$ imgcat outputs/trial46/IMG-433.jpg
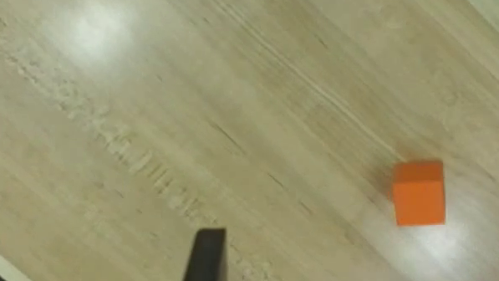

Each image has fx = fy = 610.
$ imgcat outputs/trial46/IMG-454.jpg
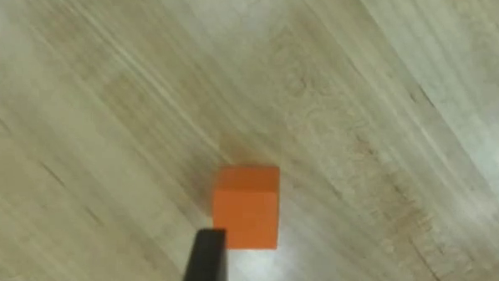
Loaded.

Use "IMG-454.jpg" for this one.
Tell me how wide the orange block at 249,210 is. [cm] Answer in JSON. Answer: {"result_cm": 2.6}
